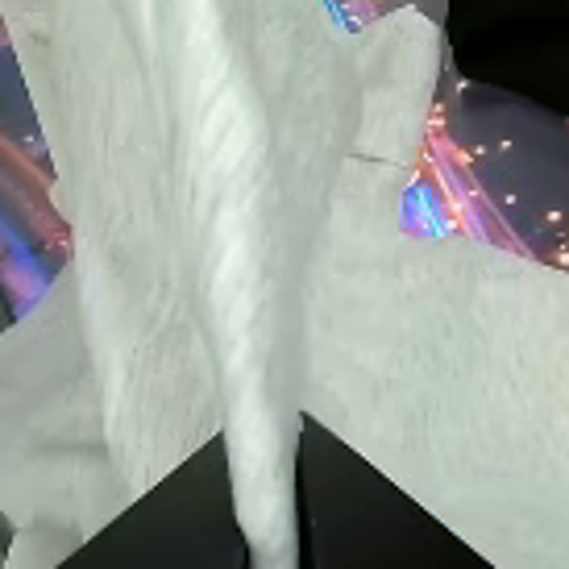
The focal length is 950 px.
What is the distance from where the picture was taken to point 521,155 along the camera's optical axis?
1.820 ft

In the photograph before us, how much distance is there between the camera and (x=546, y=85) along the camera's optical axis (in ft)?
1.867

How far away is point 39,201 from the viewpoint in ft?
2.131

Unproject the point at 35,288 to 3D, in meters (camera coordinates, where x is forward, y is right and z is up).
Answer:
(0.608, -0.160, -0.003)

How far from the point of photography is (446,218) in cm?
54.6

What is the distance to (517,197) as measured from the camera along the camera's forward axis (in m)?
0.540

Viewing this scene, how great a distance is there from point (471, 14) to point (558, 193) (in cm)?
13.8

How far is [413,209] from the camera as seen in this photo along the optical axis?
1.825ft

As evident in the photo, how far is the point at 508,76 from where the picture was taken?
1.905ft

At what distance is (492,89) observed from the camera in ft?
1.932

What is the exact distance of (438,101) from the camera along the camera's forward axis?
0.596m

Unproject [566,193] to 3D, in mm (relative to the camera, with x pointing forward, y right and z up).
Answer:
(532, 156, 50)

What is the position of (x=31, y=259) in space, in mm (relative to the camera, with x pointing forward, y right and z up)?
(623, -166, 16)

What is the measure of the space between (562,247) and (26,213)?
0.351 metres
